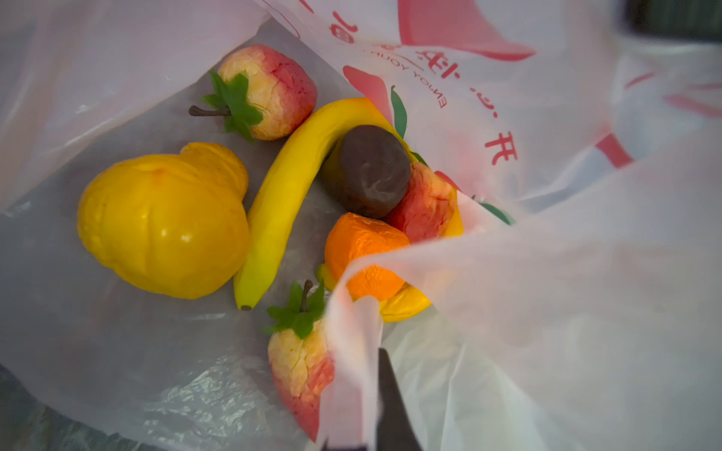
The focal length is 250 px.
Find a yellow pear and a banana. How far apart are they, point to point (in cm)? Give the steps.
Yellow pear: at (164, 227), depth ≈ 9.3 cm
Banana: at (281, 203), depth ≈ 15.1 cm
Gap across the image ≈ 2.7 cm
Depth gap = 15.1 - 9.3 = 5.8 cm
Distance = sqrt(gap across the image^2 + depth gap^2) = sqrt(2.7^2 + 5.8^2) = 6.4 cm
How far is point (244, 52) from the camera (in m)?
0.151
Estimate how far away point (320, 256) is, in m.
0.185
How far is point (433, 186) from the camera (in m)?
0.182
